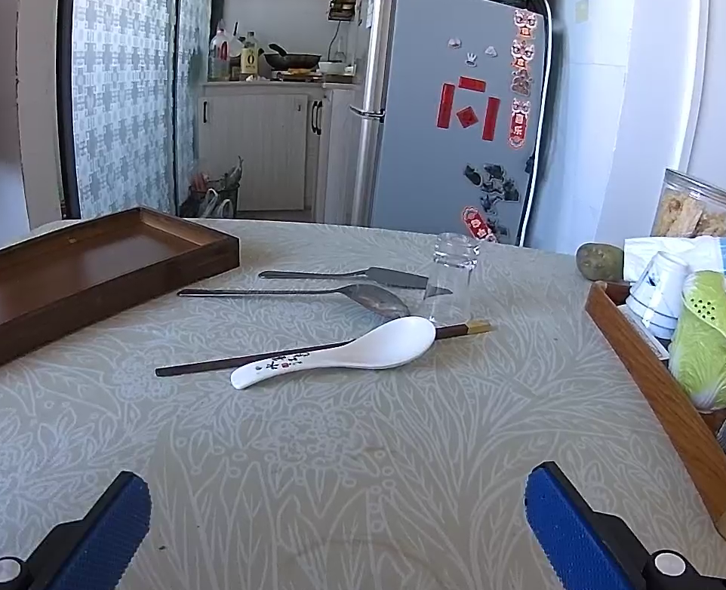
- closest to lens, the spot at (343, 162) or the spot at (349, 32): the spot at (343, 162)
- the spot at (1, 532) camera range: 14.1 centimetres
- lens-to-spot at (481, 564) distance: 16.9 centimetres
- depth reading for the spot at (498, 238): 106.4 centimetres
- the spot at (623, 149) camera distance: 76.2 centimetres
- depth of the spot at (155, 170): 155.4 centimetres
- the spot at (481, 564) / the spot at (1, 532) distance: 22.0 centimetres
